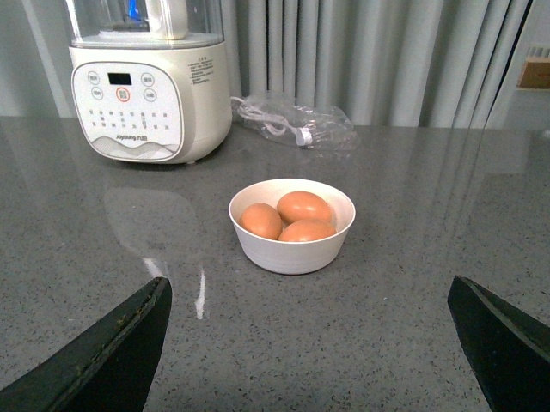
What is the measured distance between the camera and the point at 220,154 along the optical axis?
563 mm

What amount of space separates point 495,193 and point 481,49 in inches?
13.09

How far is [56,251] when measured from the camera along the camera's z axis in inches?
13.30

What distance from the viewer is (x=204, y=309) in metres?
0.275

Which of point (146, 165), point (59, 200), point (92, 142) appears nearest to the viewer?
point (59, 200)

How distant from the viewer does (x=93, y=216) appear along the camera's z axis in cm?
39.6

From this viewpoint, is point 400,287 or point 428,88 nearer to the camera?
point 400,287

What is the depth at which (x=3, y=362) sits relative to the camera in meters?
0.233

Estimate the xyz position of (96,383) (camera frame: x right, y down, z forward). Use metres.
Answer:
(-0.035, 0.034, 0.067)

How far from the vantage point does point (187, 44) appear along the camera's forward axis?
43.3cm

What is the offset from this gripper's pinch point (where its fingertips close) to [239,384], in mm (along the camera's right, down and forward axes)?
(-32, 91, 120)

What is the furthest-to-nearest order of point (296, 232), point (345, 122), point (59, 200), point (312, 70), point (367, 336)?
point (312, 70)
point (345, 122)
point (59, 200)
point (296, 232)
point (367, 336)

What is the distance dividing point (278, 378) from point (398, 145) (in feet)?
1.628

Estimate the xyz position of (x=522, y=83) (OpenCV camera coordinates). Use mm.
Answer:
(487, -251, 670)

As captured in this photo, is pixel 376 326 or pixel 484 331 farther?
pixel 376 326

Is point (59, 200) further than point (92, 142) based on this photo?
No

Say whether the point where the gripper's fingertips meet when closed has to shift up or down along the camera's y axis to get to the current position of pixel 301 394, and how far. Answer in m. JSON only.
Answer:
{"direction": "down", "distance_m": 0.094}

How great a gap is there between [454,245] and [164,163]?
385 millimetres

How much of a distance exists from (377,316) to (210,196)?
258 millimetres

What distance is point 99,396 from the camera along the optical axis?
0.068 meters

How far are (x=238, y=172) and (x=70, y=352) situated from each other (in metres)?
0.441

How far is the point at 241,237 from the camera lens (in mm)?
308

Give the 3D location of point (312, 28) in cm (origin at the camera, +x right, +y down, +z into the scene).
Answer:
(6.7, -33.3, 62.2)

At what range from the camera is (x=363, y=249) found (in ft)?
1.132

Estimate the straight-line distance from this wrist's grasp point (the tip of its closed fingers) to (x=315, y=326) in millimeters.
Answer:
176

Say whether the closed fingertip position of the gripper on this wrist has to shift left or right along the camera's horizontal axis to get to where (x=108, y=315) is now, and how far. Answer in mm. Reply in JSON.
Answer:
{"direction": "left", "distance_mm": 47}

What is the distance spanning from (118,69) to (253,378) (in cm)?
39.2
